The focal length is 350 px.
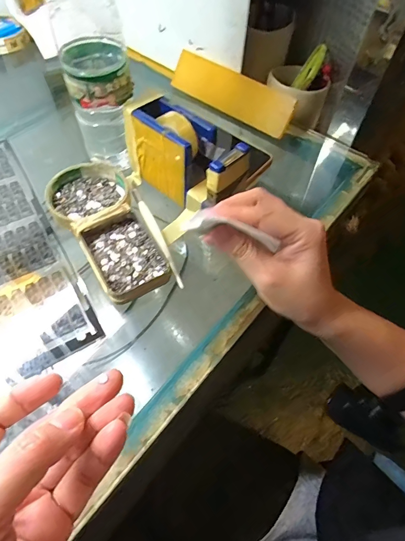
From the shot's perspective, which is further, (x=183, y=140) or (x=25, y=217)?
(x=25, y=217)

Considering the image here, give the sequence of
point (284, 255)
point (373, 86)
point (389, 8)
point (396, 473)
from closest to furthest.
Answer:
point (284, 255) → point (389, 8) → point (373, 86) → point (396, 473)

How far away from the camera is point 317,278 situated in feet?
0.830

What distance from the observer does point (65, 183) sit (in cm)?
38.8

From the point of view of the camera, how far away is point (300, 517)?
374 mm

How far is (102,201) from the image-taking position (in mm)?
378

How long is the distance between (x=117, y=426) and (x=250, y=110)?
1.352 feet

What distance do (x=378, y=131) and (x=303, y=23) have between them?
0.190 meters

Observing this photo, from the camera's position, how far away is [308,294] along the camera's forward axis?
0.833ft

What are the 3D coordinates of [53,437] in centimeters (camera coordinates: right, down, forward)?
(-6.6, 7.4, 15.6)

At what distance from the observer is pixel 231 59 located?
46.6 centimetres

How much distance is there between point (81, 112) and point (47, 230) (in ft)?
0.413

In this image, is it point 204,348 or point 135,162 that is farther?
point 135,162

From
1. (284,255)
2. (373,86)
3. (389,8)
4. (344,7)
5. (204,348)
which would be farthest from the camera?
(344,7)

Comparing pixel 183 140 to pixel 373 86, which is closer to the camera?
pixel 183 140

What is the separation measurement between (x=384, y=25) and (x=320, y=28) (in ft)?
0.545

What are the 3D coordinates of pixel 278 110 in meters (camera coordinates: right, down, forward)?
(0.095, -0.200, 0.441)

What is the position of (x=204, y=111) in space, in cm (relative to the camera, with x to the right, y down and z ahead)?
(0.4, -24.4, 54.4)

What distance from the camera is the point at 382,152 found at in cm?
54.1

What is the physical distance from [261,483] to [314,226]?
0.364 m

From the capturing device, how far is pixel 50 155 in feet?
2.254

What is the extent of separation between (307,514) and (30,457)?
1.148ft

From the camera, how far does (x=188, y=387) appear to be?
28.3 cm
